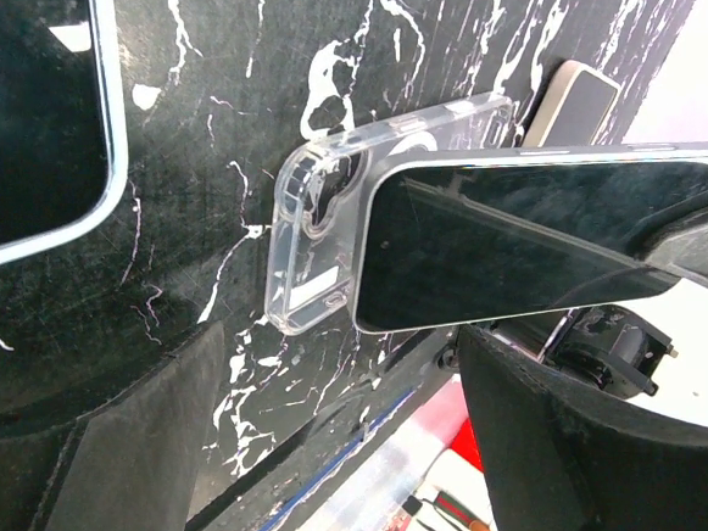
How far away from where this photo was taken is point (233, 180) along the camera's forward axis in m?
0.134

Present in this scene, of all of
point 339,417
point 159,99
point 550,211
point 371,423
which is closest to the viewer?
point 159,99

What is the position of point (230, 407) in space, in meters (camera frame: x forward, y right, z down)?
(0.196, -0.051, 0.059)

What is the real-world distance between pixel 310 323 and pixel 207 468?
0.080m

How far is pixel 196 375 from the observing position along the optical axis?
11.9 centimetres

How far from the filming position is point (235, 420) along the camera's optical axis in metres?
0.204

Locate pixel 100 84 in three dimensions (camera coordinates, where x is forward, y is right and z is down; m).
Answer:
(0.082, -0.044, -0.031)

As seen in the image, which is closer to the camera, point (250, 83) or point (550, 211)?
point (250, 83)

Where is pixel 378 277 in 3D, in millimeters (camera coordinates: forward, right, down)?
(153, 8, 4)

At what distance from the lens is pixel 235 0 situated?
107 mm

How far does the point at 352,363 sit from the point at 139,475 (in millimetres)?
195

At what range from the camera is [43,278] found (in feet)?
0.341

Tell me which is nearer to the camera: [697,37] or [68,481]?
[68,481]

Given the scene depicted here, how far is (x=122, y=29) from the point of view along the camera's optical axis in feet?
0.300

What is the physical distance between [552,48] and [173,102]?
23.7 cm

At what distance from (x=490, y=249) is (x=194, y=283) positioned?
95 millimetres

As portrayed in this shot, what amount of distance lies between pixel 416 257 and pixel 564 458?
0.084 m

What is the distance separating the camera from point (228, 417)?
198 millimetres

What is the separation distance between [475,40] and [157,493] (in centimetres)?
19.6

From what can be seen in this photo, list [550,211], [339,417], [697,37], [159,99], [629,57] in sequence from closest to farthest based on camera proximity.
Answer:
[159,99]
[550,211]
[339,417]
[629,57]
[697,37]

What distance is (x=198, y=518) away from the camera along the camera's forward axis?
0.785 feet

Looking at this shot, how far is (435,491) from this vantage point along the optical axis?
2.710ft

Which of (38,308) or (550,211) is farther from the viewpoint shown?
(550,211)
